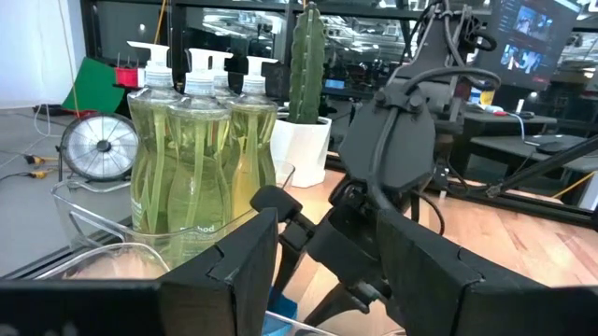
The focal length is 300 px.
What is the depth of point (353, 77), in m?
3.764
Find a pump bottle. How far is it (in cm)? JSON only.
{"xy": [154, 166], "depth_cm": 33.2}
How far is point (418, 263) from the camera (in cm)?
7.5
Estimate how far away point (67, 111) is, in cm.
385.2
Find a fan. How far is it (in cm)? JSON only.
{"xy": [100, 141], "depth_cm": 243.4}
